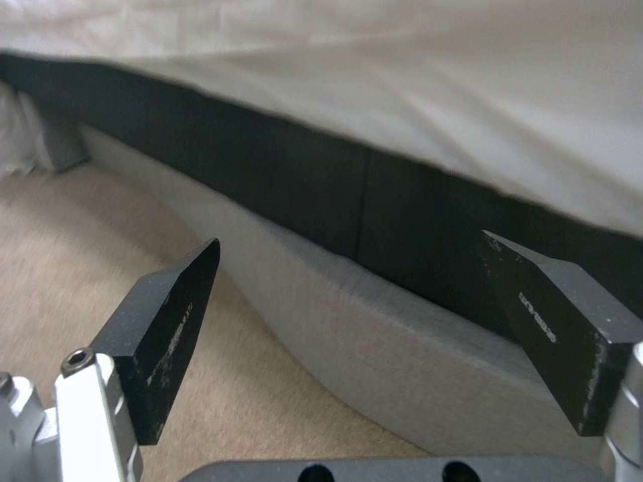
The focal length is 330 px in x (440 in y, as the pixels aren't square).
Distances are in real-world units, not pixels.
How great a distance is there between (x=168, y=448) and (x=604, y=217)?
1.639 ft

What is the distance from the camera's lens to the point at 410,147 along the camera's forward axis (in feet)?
0.85

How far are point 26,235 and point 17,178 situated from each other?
0.790ft

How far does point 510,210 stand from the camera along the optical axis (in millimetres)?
261

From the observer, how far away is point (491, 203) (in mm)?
267

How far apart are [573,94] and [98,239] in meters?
0.86

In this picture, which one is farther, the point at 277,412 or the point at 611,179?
the point at 277,412

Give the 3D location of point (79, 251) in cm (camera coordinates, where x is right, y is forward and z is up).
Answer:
(-53.2, 70.4, -1.5)

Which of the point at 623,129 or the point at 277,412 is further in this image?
the point at 277,412

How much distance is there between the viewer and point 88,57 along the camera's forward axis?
498 millimetres

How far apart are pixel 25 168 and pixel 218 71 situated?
89.8cm

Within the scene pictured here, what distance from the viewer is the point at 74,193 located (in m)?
0.84

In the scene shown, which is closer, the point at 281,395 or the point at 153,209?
the point at 281,395

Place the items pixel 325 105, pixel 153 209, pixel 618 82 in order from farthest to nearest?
pixel 153 209
pixel 325 105
pixel 618 82

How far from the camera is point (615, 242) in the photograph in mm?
228

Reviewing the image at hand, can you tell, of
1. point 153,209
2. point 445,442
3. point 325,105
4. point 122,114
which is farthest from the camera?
point 153,209

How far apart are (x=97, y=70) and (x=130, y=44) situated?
0.19m

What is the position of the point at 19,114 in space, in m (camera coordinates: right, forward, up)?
(-0.794, 0.841, 0.250)

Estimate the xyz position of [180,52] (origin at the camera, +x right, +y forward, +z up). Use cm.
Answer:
(-16.0, 36.2, 16.0)

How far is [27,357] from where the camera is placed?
52.8cm

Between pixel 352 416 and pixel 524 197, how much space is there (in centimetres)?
34.4

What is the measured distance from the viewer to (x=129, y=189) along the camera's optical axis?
88.2cm

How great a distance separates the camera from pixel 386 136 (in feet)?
0.88
